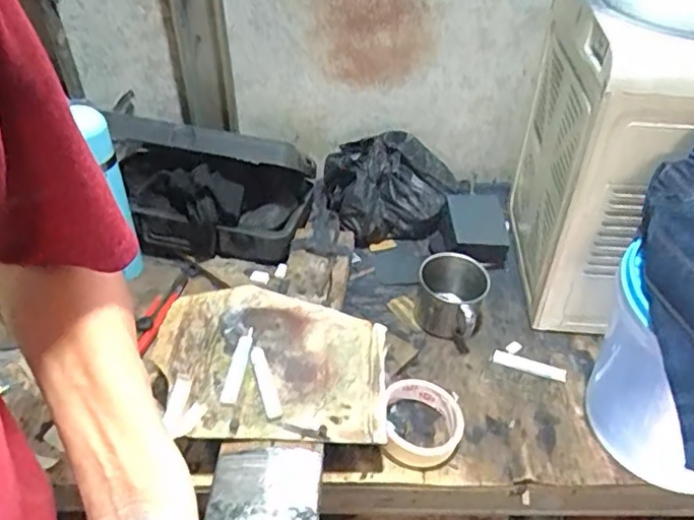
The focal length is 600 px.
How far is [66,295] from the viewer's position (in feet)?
1.315

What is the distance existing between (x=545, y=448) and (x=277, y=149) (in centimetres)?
46.6

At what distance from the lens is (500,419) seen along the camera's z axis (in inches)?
25.71

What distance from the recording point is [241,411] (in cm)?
58.4

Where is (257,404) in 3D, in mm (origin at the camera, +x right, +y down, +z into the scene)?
(-87, 142, 589)

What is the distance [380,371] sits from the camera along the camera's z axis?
0.635m

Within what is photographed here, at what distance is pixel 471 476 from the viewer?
0.607 meters

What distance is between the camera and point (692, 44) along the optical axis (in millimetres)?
534

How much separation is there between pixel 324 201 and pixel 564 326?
0.392 meters

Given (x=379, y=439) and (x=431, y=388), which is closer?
(x=379, y=439)

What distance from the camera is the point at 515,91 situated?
0.897 m

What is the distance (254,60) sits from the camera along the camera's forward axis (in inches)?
37.55

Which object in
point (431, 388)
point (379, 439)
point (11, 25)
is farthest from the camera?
point (431, 388)

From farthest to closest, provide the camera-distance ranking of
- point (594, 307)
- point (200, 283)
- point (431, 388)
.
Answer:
point (200, 283), point (594, 307), point (431, 388)

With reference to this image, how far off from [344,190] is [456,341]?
27.0cm

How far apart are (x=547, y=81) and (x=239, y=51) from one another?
1.574 feet

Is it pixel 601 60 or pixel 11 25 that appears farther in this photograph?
pixel 601 60

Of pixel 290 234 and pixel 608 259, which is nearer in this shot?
pixel 608 259

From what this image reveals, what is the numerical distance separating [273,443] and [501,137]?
0.660 meters

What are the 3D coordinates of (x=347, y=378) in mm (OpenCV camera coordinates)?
(0, 123, 623)

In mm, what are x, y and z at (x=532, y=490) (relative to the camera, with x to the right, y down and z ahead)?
(190, 236, 611)

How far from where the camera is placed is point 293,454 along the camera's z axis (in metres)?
0.557
